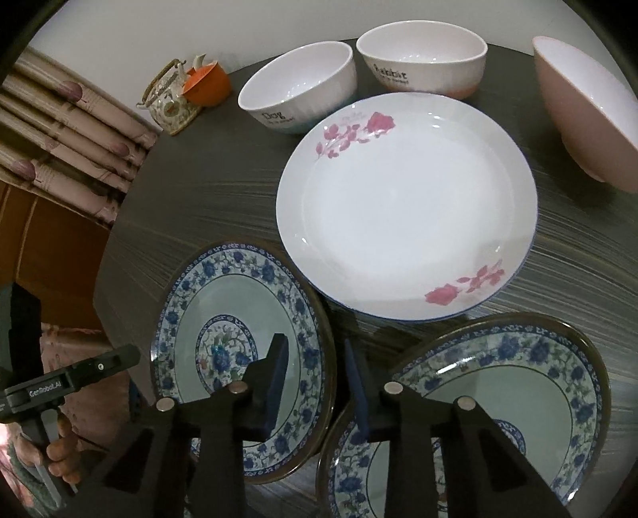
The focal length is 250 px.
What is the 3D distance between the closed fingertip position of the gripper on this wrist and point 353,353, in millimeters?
33

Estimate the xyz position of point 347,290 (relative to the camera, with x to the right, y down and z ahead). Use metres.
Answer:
(0.017, 0.009, 0.134)

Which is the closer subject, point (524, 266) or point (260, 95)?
point (524, 266)

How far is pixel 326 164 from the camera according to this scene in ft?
0.58

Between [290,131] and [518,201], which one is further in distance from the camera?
[290,131]

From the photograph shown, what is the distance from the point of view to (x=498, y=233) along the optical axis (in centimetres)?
11.2

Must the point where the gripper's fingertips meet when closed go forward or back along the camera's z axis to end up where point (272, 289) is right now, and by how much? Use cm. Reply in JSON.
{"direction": "forward", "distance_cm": 3.7}

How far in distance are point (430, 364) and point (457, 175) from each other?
122 millimetres

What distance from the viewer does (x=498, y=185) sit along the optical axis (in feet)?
0.38

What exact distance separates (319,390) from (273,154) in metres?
0.21

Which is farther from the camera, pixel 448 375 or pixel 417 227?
pixel 417 227

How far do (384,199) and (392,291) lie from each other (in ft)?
0.22

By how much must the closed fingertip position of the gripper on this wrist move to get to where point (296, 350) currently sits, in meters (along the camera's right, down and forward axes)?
(-0.014, 0.012, 0.019)

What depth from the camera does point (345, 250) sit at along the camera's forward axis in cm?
15.7

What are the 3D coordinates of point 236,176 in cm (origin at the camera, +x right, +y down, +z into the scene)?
(-8.6, -10.3, 23.8)

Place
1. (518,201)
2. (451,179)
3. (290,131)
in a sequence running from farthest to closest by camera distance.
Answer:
(290,131)
(451,179)
(518,201)

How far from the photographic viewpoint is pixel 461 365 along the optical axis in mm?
105

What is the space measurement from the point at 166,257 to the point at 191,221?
5.6 cm

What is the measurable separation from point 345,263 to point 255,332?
0.08 meters

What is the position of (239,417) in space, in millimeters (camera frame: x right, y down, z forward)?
(-24, 45, 65)

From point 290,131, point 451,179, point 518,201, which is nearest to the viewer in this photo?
point 518,201

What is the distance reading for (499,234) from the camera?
0.11 metres

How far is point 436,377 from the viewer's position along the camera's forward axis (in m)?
0.11

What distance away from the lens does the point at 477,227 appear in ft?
0.41

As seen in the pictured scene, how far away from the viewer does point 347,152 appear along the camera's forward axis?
0.573ft

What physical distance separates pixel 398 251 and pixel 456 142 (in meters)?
0.10

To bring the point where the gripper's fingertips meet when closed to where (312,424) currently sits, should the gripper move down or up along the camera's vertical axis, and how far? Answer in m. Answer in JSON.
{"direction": "down", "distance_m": 0.050}
